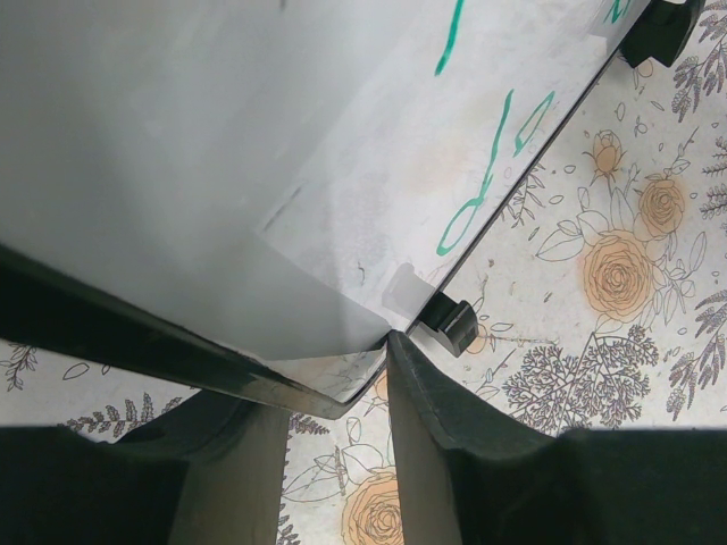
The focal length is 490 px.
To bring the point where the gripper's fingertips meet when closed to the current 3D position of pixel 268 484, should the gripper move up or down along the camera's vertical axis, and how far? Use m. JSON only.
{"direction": "down", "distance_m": 0.023}

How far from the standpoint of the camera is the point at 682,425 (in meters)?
0.235

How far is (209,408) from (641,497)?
7.0cm

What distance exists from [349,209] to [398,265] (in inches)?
1.61

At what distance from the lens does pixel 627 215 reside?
22.6 cm

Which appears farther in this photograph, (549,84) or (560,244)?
(560,244)

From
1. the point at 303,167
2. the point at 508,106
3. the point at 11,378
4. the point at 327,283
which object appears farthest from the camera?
the point at 11,378

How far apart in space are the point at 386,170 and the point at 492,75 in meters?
0.032

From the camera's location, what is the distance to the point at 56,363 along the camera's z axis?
15.7cm

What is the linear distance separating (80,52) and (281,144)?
0.021m

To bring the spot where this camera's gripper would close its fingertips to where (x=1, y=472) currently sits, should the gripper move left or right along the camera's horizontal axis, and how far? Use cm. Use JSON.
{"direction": "left", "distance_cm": 1.7}

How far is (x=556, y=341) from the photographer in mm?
215

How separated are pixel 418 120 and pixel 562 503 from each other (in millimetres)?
54

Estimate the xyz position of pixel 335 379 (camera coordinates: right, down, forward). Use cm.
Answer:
(-0.7, 2.8, 12.6)

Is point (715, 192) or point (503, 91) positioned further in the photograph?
point (715, 192)

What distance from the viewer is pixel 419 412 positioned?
0.086m

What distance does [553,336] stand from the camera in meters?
0.214

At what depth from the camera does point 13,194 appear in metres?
0.031

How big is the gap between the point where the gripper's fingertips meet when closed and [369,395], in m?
0.050

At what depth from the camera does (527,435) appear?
7.3 centimetres

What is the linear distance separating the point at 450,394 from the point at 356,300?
0.026 meters

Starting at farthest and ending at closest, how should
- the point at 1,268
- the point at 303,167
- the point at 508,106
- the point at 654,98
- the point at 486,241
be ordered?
the point at 654,98, the point at 486,241, the point at 508,106, the point at 303,167, the point at 1,268

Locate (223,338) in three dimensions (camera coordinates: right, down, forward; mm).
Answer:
(-18, 9, 64)

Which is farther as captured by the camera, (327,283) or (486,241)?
(486,241)

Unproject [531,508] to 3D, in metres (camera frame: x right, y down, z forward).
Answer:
(0.015, 0.022, 0.045)

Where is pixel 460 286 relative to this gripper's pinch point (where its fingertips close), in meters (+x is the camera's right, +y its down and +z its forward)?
(0.046, -0.014, 0.052)

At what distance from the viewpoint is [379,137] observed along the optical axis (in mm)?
65
